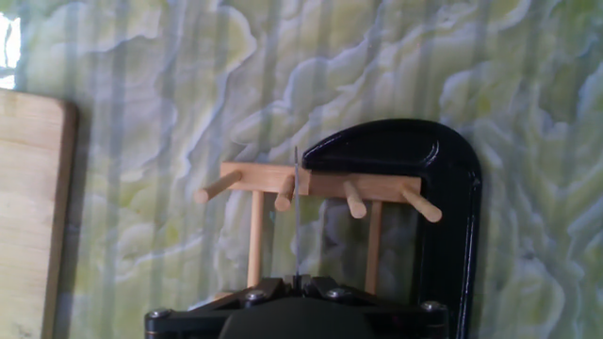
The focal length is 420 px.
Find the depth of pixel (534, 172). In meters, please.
I'd say 0.337m.
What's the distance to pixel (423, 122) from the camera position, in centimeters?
32.3cm or so.
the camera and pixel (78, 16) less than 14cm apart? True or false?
False.
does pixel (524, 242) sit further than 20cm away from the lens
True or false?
True.
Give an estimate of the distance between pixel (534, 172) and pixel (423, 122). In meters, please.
0.099m or so.
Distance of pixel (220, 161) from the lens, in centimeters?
Close to 34.5cm.
